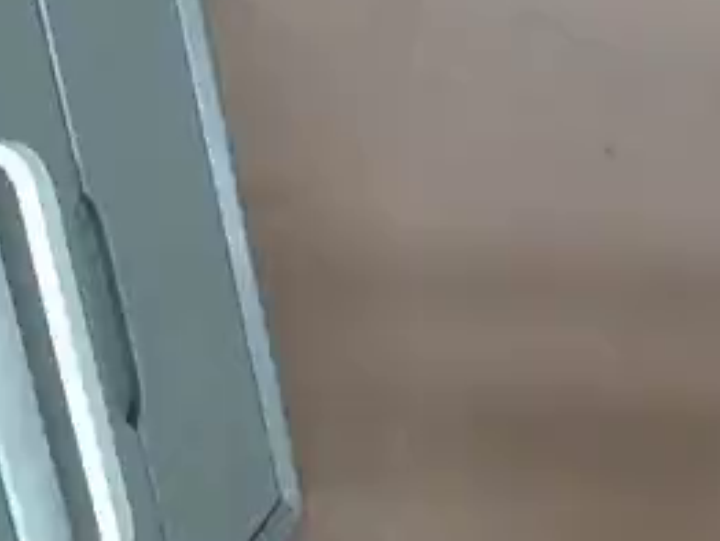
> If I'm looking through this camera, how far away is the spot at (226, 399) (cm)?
~60.5 cm.
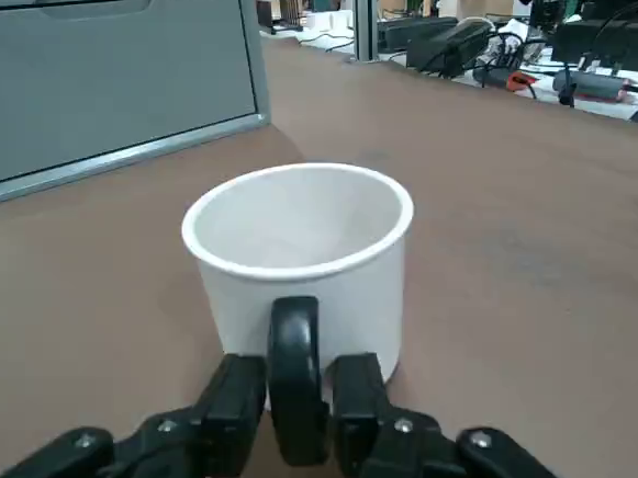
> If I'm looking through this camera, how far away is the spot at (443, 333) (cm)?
~22.6 cm.
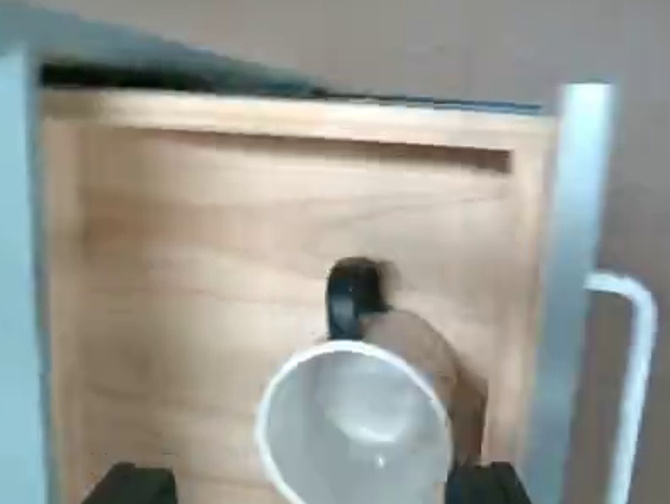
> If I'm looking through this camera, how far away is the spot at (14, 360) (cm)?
~27.3 cm.
